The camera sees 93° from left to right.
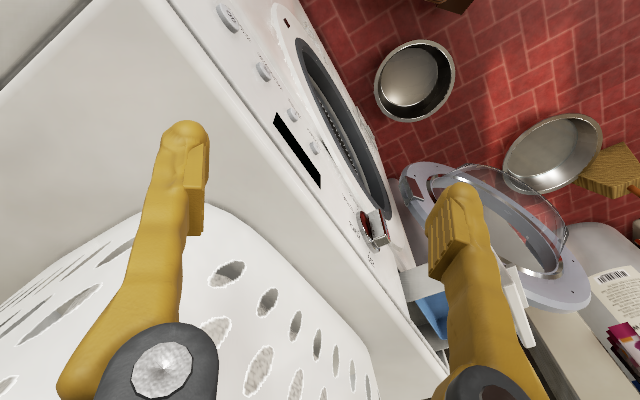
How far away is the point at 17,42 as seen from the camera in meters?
0.255

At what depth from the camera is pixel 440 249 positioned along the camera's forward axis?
112 millimetres

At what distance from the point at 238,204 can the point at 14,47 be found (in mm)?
229

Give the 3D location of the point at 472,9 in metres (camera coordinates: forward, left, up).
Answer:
(1.026, -0.518, 0.647)

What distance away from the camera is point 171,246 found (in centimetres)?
7.5

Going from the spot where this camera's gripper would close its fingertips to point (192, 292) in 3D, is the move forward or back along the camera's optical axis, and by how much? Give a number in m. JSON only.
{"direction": "forward", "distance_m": 0.063}

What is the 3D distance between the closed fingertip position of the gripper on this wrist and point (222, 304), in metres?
0.131

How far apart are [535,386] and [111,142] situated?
29.8 centimetres

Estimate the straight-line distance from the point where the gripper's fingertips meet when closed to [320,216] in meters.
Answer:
0.164

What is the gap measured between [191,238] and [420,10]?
1.131 meters

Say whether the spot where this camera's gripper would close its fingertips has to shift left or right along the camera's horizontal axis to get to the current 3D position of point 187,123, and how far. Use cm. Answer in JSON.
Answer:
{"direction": "left", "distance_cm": 5.2}

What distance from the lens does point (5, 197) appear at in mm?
281

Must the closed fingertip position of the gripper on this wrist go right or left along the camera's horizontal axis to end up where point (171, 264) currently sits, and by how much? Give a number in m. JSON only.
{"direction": "left", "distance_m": 0.038}

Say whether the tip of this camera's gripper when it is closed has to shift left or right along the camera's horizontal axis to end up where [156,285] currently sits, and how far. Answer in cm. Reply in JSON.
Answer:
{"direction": "left", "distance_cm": 3.8}

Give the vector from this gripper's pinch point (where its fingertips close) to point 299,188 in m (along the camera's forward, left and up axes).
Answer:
(0.143, 0.022, 0.001)

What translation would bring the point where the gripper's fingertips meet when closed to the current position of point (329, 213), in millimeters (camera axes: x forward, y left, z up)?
(182, -7, -23)

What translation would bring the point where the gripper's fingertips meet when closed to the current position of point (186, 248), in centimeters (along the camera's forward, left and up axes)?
(9.0, 10.3, -4.5)

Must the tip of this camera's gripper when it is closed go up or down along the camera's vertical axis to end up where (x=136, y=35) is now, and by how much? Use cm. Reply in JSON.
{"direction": "up", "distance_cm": 10.1}

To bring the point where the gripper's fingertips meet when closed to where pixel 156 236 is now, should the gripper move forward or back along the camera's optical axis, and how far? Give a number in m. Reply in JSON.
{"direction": "back", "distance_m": 0.060}

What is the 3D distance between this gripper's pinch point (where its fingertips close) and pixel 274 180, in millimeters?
141
